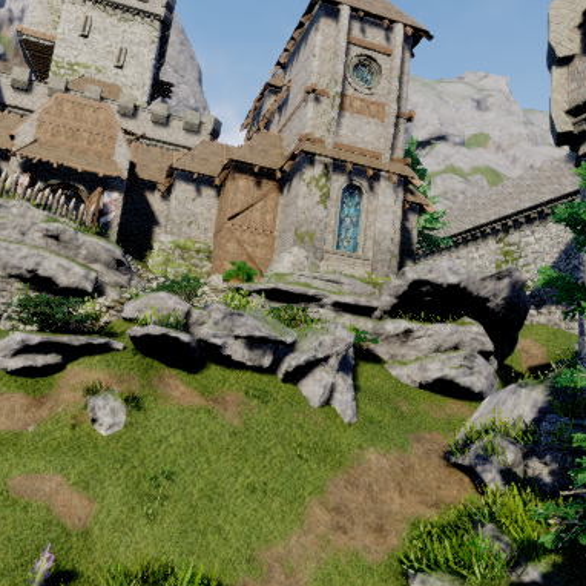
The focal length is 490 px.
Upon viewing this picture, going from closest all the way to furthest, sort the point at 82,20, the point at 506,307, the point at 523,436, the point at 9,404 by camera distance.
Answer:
1. the point at 9,404
2. the point at 523,436
3. the point at 506,307
4. the point at 82,20

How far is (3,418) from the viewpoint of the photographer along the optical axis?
11246mm

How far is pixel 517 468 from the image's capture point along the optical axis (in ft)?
42.1

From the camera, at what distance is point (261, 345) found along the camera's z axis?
15.7 m

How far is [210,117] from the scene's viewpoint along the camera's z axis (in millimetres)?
45841

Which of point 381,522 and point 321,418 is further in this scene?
point 321,418

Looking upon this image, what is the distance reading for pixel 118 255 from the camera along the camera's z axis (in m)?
20.6

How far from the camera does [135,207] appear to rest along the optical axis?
31293 millimetres

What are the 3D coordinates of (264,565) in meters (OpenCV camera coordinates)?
(-0.63, 5.67, 10.22)

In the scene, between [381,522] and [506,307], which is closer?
[381,522]

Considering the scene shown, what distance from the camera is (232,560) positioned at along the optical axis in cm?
1009

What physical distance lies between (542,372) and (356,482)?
53.8 feet

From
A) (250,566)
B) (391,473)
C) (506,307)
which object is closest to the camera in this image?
(250,566)

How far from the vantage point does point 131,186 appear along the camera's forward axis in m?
31.4

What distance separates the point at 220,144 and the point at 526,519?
2788 centimetres

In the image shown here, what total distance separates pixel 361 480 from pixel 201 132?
3960 cm

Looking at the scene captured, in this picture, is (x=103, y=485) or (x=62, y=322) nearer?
(x=103, y=485)

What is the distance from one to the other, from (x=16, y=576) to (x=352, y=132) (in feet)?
81.0

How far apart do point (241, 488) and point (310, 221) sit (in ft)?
52.9

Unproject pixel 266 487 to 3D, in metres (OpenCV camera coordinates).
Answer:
(-0.70, 4.74, 11.99)

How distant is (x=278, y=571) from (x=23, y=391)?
755 centimetres

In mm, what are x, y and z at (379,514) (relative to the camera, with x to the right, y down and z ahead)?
(2078, 5463, 12386)

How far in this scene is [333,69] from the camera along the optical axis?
27.1 m
